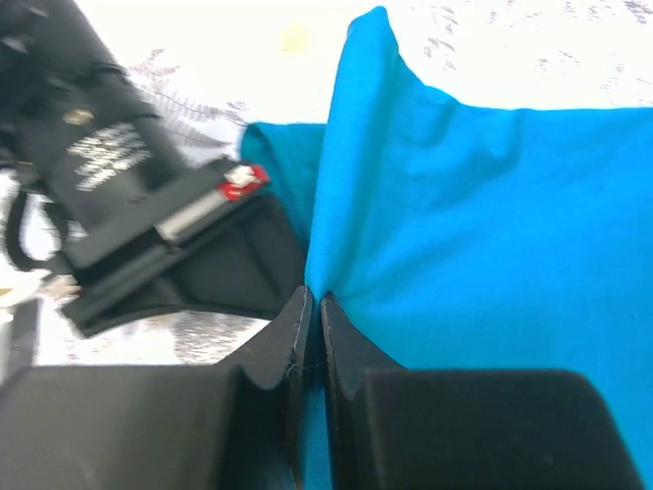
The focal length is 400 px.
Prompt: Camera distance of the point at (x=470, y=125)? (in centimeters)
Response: 21.0

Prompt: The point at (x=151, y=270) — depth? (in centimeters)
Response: 16.1

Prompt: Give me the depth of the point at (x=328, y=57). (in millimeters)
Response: 248

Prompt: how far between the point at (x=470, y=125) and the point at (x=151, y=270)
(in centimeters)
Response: 17.2

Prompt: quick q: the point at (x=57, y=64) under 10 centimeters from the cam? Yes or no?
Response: no

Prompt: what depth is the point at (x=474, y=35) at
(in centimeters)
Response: 23.7

